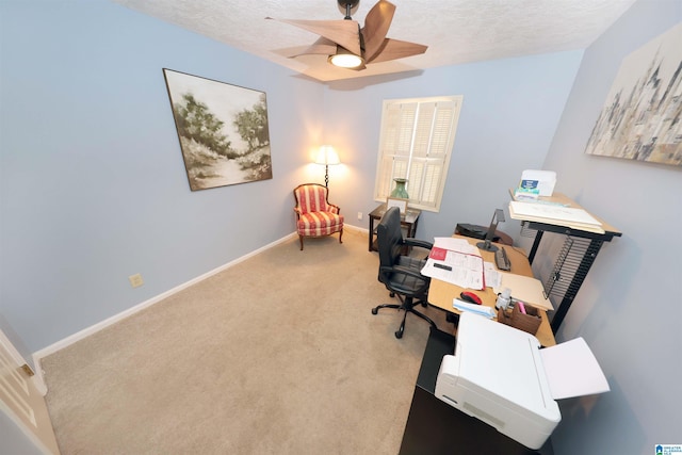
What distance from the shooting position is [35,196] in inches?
55.4

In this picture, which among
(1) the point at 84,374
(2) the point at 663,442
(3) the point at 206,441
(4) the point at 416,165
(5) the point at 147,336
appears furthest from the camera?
(4) the point at 416,165

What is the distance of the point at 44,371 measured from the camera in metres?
1.47

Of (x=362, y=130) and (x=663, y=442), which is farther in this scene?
(x=362, y=130)

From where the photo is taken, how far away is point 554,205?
114cm

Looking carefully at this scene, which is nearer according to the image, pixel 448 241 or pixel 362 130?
pixel 448 241

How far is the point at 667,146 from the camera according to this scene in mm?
787

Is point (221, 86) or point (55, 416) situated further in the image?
point (221, 86)

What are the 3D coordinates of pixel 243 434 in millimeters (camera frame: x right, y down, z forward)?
(-547, 1160, 1206)

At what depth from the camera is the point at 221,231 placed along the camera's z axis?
2.55 metres

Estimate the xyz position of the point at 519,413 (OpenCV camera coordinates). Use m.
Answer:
(0.56, 0.58, 0.67)

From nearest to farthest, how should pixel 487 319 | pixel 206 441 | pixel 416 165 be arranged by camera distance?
pixel 487 319, pixel 206 441, pixel 416 165

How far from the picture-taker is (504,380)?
723mm

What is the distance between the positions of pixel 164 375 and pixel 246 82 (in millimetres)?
2760

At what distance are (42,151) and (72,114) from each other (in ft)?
1.01

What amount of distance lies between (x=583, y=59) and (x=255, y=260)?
3914 mm

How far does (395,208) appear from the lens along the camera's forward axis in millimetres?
1834

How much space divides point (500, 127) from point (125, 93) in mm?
3493

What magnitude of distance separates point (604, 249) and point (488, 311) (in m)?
0.60

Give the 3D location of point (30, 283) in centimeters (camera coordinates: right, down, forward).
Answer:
(-213, 39, 147)

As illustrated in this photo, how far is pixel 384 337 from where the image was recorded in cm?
181

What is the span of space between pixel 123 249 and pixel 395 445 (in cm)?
248

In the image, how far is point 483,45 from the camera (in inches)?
75.7
